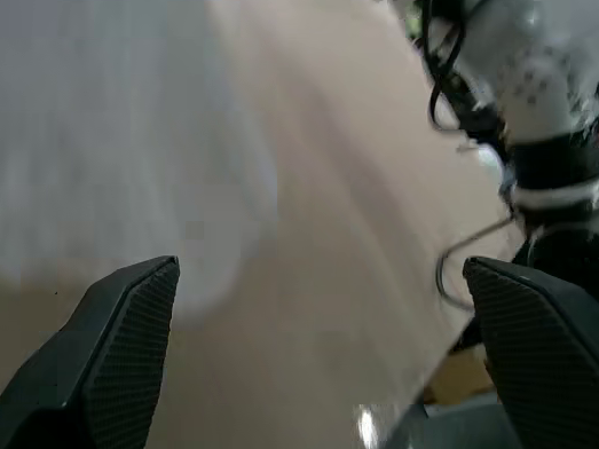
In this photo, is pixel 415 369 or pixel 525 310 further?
pixel 415 369

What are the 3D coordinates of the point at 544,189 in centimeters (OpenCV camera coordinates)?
(16.3, -2.3, 31.0)

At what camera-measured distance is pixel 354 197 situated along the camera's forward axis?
13.68 inches

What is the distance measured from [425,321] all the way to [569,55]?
198 millimetres

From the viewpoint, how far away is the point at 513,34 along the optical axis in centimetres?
28.9

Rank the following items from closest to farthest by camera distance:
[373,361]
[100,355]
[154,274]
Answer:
[100,355] → [154,274] → [373,361]

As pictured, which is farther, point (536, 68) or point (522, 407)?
point (536, 68)

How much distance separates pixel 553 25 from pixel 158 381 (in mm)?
320

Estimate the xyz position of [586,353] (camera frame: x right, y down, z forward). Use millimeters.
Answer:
(41, 18, 65)

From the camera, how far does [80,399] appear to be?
0.056 metres

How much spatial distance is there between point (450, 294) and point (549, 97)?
175 millimetres

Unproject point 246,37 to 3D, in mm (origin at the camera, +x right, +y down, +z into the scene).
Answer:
(-39, -137, 333)

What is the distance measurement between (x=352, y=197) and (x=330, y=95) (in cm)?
10.2

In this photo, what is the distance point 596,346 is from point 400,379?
0.238 m

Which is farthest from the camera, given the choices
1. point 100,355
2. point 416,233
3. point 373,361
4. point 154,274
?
point 416,233

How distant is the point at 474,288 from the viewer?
10.5 cm

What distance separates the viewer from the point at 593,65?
28.5 cm

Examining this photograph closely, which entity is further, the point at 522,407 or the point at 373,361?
the point at 373,361

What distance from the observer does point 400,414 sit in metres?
0.270

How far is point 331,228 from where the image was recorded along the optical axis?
0.304 metres

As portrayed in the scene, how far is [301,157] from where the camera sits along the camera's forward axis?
12.42 inches

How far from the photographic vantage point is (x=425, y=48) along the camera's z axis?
32.0cm

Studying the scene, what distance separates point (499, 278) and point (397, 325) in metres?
0.233
